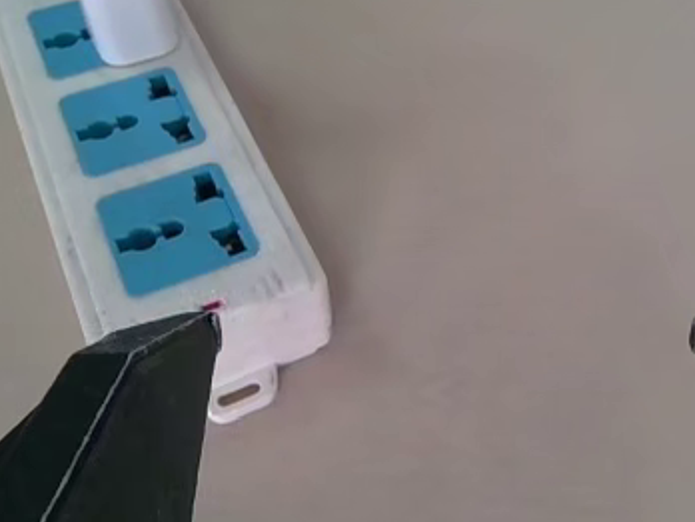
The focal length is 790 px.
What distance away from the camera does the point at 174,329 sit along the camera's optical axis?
0.090 m

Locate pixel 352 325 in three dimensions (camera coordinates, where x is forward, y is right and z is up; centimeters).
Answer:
(22.3, 0.2, -1.8)

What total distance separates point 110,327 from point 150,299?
0.036 feet

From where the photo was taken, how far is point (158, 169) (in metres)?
0.208

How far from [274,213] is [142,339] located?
0.117 metres

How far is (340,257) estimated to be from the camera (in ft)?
0.772

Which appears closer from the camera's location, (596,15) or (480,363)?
(480,363)

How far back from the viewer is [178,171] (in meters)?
0.208

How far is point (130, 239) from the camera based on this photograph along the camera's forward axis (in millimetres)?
198

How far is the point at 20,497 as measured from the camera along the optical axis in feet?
0.207

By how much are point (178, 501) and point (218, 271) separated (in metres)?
0.109

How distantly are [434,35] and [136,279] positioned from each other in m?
0.158

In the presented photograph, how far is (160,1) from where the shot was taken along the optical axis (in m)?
0.223

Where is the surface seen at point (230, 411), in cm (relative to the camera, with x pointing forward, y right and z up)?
(20.7, -3.0, -3.9)

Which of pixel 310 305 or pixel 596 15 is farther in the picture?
pixel 596 15

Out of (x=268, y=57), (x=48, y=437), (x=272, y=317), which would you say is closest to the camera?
(x=48, y=437)

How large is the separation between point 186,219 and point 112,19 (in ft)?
0.211

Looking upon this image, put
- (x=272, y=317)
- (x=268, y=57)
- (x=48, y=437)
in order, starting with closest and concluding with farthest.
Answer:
(x=48, y=437), (x=272, y=317), (x=268, y=57)

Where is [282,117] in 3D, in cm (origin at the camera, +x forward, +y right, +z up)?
(26.6, -2.1, 4.8)

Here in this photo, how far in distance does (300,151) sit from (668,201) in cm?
12.0

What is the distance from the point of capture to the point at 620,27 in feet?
0.980

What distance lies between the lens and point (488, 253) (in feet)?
0.777

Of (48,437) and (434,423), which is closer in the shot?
(48,437)
